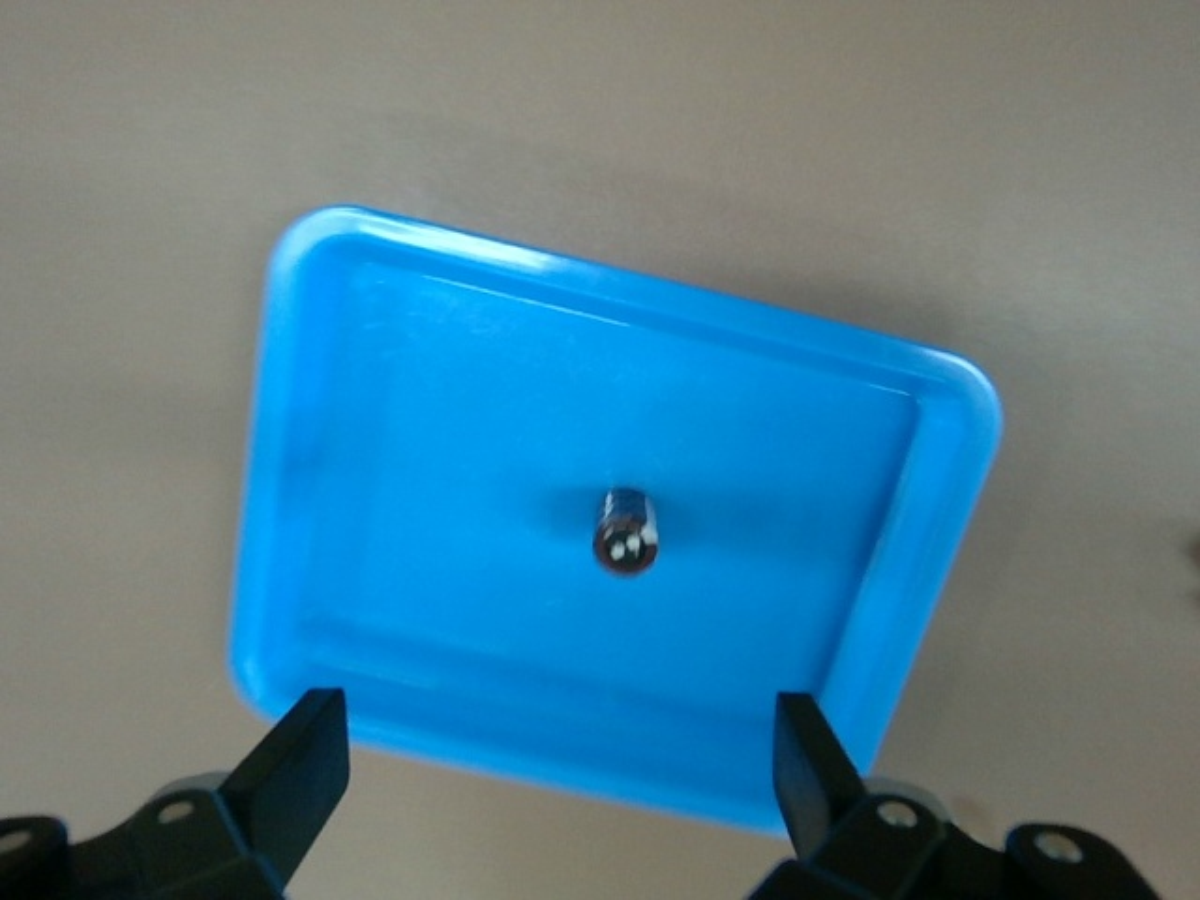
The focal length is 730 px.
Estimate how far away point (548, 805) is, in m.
0.417
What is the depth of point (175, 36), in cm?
31.3
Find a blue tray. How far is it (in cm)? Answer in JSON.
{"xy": [460, 385], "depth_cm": 35.2}
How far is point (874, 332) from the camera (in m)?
0.312
